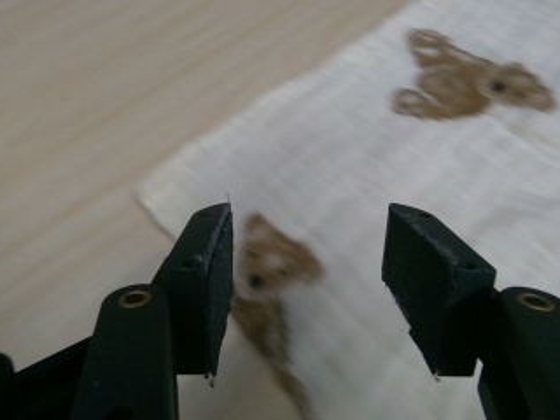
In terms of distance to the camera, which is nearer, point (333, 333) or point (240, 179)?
point (333, 333)

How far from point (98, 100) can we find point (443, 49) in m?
0.182

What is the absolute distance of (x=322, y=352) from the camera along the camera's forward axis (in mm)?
134

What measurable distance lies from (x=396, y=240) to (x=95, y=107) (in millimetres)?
160

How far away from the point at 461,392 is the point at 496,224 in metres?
0.069

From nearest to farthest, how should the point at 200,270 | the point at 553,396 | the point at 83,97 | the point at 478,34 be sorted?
the point at 553,396 < the point at 200,270 < the point at 83,97 < the point at 478,34

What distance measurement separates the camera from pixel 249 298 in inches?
5.61

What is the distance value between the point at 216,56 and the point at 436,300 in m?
0.172

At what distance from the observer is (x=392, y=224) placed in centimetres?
9.6

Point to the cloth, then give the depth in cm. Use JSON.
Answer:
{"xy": [473, 175], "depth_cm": 16.8}

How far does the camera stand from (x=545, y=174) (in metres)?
0.169

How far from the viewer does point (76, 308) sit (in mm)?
140

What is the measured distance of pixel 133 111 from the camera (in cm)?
18.3

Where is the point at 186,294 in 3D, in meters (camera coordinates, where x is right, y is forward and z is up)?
(-0.018, 0.072, -0.016)

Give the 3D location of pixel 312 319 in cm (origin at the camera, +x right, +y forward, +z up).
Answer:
(1.2, 13.9, -4.0)

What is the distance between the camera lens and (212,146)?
0.571ft

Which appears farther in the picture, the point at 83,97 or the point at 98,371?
the point at 83,97

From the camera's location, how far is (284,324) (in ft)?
0.454
